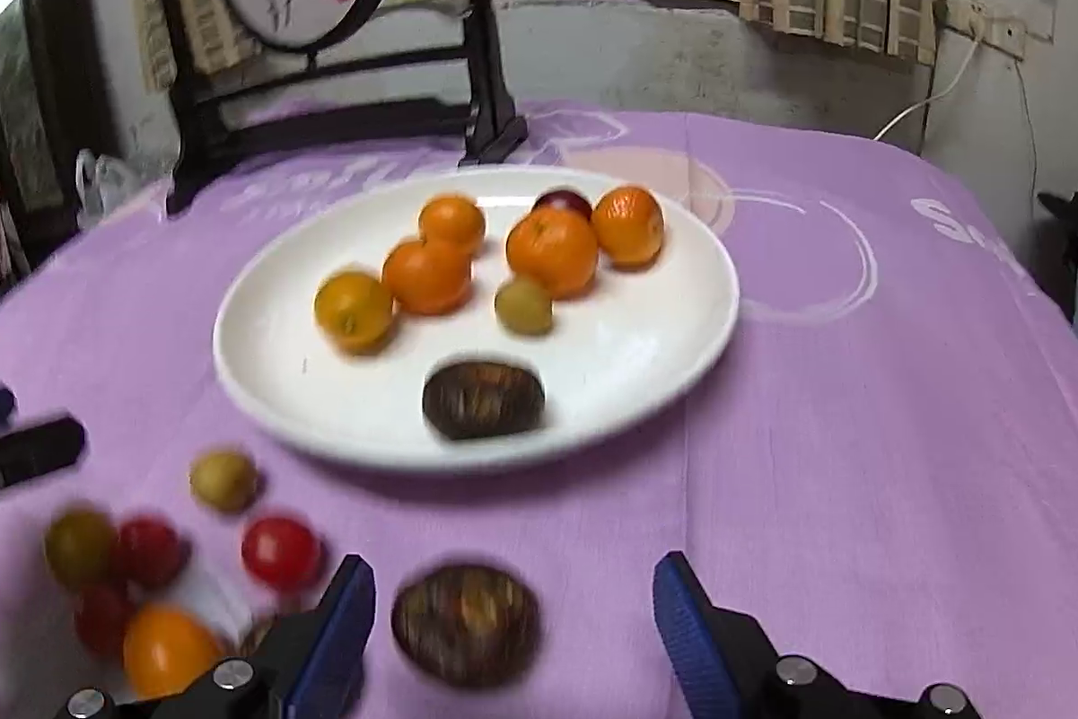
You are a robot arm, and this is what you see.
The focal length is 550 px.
I'd like the distance from the camera to the dark brown fruit located at (468, 625). (Unit: inches) Format: JSON
=> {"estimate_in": 5.8}
I'm curious how wide the dark brown fruit located at (468, 625) is. (Unit: inches) Format: JSON
=> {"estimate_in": 1.7}
